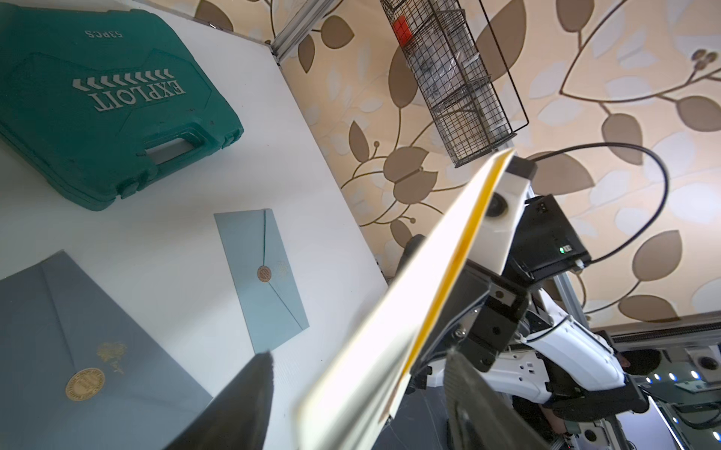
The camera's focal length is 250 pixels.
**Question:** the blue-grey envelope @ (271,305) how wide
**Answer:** 10.1 cm

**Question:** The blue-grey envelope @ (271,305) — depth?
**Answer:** 41.8 cm

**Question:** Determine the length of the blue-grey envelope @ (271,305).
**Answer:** 21.9 cm

